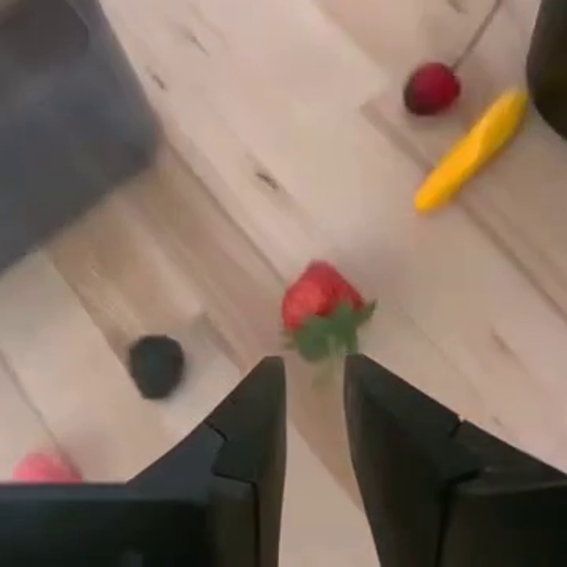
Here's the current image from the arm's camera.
Tell me where the cherry is, measured from the fingertips: x, y, z in centimeters, camera axes x right, y down, z forward.
=> (6.0, -10.3, 10.5)
